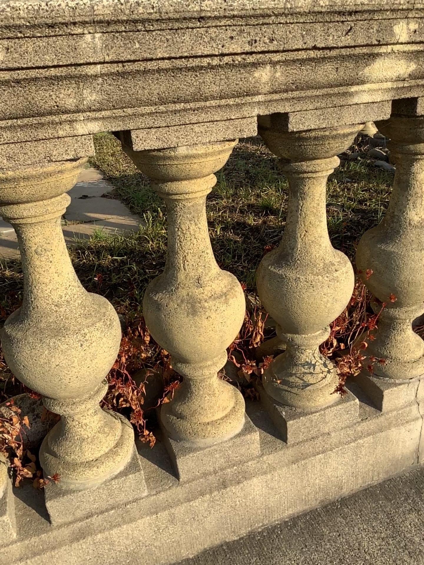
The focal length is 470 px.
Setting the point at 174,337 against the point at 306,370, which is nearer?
the point at 174,337

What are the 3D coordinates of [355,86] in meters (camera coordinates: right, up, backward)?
(0.23, 0.30, -0.74)

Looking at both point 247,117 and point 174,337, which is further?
point 174,337

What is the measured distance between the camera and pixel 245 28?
599mm

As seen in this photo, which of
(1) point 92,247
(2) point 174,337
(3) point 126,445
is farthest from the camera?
(1) point 92,247

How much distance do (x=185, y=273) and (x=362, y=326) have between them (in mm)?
526

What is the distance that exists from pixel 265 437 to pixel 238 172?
2.13 metres

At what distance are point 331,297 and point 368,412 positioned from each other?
0.36 metres

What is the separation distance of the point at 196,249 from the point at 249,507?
61cm

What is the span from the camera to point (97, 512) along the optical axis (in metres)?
0.92

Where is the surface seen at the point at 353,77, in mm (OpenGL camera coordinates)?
(221, 309, -727)

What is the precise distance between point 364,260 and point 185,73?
2.04ft

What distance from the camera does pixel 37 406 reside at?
1.01m

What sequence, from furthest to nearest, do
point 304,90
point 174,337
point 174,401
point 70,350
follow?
point 174,401 → point 174,337 → point 70,350 → point 304,90

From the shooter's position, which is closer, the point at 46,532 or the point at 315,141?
the point at 315,141

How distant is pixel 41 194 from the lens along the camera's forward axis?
2.27ft

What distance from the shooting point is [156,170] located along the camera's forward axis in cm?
76

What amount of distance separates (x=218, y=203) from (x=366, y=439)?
1418mm

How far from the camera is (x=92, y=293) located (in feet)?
3.70

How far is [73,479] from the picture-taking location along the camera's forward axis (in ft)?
2.95

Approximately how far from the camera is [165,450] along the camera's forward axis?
3.33 feet

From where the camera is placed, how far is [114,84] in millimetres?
602

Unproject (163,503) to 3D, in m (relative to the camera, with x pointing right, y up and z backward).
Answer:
(-0.10, -0.47, -0.96)
